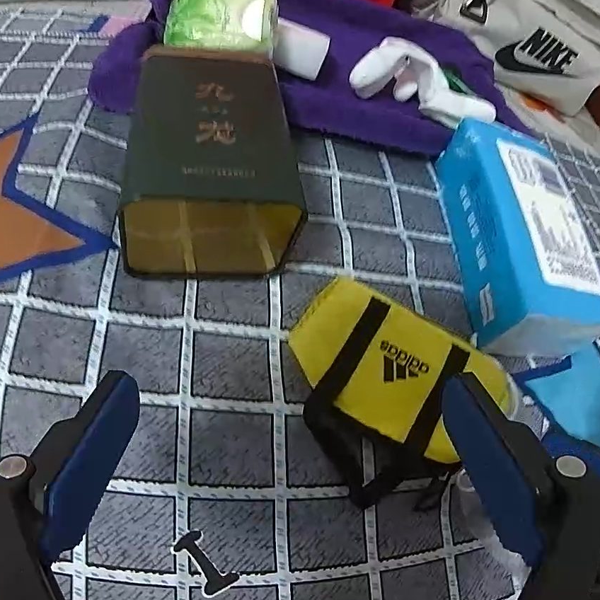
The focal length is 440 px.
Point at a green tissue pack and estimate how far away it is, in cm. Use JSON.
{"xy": [221, 17], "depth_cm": 26.4}
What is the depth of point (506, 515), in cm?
6.9
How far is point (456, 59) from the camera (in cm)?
41.7
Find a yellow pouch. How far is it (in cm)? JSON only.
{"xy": [383, 371], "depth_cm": 19.5}
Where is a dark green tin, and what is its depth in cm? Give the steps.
Location: (214, 151)
Edge pixels: (126, 160), (296, 164)
Span in the image = √((296 − 126)² + (164 − 160)²) = 170 px
True span ≈ 7.5 cm
Distance from the camera = focal length × true span / span in the image = 440 × 7.5 / 170 = 19.4 cm
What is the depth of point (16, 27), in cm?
28.8
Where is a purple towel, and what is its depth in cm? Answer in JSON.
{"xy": [369, 109], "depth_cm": 28.2}
